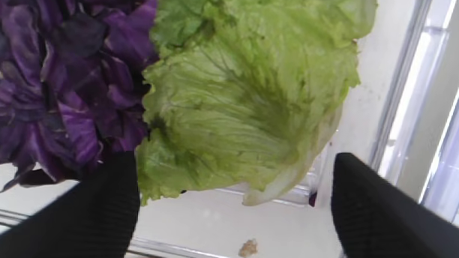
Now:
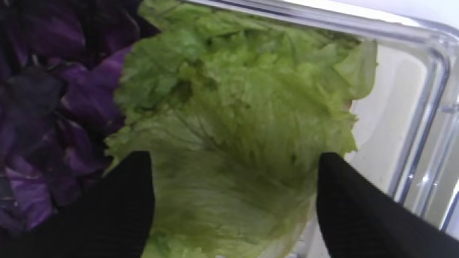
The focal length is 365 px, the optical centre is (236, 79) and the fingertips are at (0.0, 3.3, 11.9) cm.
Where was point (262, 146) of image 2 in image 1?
[276, 73]
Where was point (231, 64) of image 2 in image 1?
[248, 2]
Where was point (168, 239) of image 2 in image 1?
[196, 165]
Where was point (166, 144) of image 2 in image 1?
[194, 76]
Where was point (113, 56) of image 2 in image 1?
[147, 2]
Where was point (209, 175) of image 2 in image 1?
[231, 105]
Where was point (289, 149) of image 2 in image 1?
[299, 76]
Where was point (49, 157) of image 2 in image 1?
[95, 93]
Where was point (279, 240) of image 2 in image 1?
[293, 167]
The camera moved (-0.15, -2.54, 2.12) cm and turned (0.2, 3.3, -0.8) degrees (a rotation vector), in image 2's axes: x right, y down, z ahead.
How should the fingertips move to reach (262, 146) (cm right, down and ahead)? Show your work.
Match in image 1: (276, 73)
Lens distortion: small
Corrected for the turn = (276, 73) rotated by (-0.2, -3.3, 0.8) degrees = (255, 75)
Shift in y = 75 - 146 = -71 px
Pixels from centre = 75 - 79 = -4 px
Depth = (focal length * move down - pixels from centre * move ahead) / shift = (365 * (-2.54) - (-4) * 2.12) / (-71) = (-927.1 - (-8.48)) / (-71) = -918.62 / (-71) = 12.9 cm
Right of the camera = (x - centre x) * depth / focal length = (262 - 236) * 12.9 / 365 = 0.9 cm
Down from the camera = (y - centre y) * depth / focal length = (146 - 79) * 12.9 / 365 = 2.4 cm
Offset = (right, down, depth) - fingertips = (0.9, 2.4, 12.9) - (0.0, 3.3, 11.9) = (0.9, -0.9, 1.0) cm
Would the fingertips close on that exact spot? maybe
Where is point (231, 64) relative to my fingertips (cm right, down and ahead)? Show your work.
Match in image 1: (248, 2)
Lens distortion: small
Corrected for the turn = (248, 2) rotated by (-0.2, -3.3, 0.8) degrees = (228, 3)
Shift in y = 3 - 64 = -61 px
Pixels from centre = 3 - 79 = -76 px
Depth = (focal length * move down - pixels from centre * move ahead) / shift = (365 * (-2.54) - (-76) * 2.12) / (-61) = (-927.1 - (-161.12)) / (-61) = -765.98 / (-61) = 12.6 cm
Right of the camera = (x - centre x) * depth / focal length = (231 - 236) * 12.6 / 365 = -0.2 cm
Down from the camera = (y - centre y) * depth / focal length = (64 - 79) * 12.6 / 365 = -0.5 cm
Offset = (right, down, depth) - fingertips = (-0.2, -0.5, 12.6) - (0.0, 3.3, 11.9) = (-0.2, -3.8, 0.7) cm
Would the fingertips close on that exact spot? no
